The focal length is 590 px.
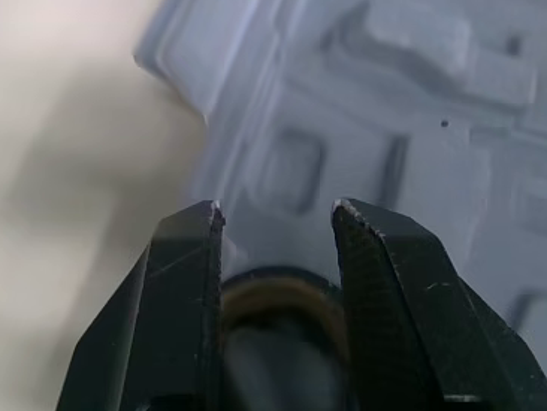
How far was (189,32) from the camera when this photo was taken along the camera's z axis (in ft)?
0.426

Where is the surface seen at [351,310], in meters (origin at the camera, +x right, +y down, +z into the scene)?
(0.012, 0.016, 0.096)

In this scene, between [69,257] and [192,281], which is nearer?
[192,281]

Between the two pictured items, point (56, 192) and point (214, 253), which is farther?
point (56, 192)

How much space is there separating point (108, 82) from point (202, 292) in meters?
0.100

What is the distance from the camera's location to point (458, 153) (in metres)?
0.144

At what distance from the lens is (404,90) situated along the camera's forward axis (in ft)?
0.499

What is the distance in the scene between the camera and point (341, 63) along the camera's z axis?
154 millimetres

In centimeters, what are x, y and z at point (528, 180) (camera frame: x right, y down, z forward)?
(6.1, -0.6, 14.6)

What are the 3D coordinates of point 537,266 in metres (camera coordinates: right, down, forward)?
(0.058, 0.013, 0.136)

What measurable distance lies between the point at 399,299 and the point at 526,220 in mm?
84

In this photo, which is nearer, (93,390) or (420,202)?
(93,390)

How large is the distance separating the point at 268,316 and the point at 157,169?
1.86 inches

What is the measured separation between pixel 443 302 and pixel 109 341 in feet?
0.124

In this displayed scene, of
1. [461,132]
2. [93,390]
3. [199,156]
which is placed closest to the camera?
[93,390]

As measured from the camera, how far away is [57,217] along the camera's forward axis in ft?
0.437

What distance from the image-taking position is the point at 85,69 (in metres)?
0.153

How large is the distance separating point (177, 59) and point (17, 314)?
0.213ft

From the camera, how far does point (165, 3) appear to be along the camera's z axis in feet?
0.418

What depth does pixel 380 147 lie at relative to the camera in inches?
5.66

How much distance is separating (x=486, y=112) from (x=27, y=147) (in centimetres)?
11.6

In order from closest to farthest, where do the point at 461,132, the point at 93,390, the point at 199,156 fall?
1. the point at 93,390
2. the point at 199,156
3. the point at 461,132

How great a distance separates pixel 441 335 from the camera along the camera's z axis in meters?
0.065
